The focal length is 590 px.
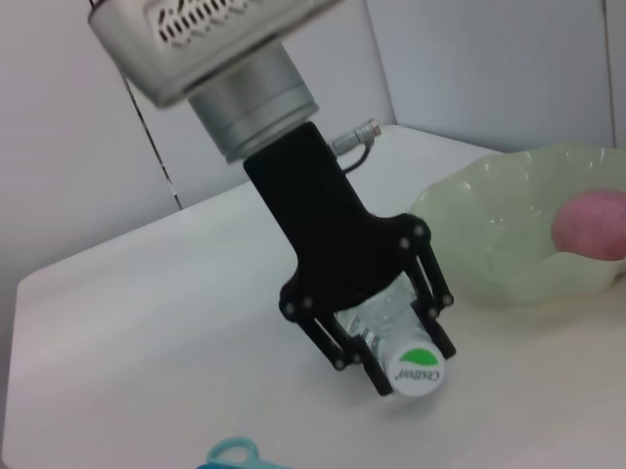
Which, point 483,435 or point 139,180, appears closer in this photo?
point 483,435

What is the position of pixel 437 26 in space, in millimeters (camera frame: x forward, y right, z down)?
(748, 148, -262)

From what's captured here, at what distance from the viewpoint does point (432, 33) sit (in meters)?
0.762

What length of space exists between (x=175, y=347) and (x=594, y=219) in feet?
1.201

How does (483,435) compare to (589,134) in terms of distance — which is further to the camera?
(589,134)

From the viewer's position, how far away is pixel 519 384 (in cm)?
38.8

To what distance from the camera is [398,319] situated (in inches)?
15.46

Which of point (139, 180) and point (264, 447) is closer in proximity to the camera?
point (264, 447)

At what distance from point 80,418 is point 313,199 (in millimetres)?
309

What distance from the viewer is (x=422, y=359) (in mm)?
364

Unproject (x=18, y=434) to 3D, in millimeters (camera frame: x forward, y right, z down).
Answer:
(492, -248, 164)

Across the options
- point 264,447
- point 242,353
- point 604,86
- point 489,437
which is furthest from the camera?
point 604,86

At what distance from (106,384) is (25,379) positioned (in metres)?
0.101

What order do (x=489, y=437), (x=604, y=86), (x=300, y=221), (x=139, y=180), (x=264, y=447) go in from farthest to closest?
1. (x=139, y=180)
2. (x=604, y=86)
3. (x=264, y=447)
4. (x=489, y=437)
5. (x=300, y=221)

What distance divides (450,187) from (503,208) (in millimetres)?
54

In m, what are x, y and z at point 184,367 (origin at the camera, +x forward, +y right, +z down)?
(0.510, -0.116, 0.113)

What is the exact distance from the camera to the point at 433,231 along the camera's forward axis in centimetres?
52.1

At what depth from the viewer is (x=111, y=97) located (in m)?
0.809

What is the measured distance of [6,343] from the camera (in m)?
0.842

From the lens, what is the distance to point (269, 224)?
733 mm

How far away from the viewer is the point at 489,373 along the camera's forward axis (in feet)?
1.324

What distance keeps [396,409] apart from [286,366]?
0.353 ft

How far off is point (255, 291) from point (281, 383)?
0.153 meters
